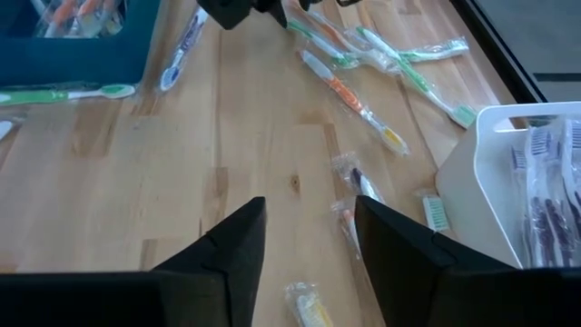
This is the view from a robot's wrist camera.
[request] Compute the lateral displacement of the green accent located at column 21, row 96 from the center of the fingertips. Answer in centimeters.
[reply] From here, 27.7 cm left.
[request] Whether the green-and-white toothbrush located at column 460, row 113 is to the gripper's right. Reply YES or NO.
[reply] YES
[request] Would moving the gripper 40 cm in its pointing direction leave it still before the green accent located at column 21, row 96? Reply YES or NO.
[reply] NO
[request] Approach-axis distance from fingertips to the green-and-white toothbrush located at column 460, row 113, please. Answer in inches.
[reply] 8.8 in in the pointing direction.
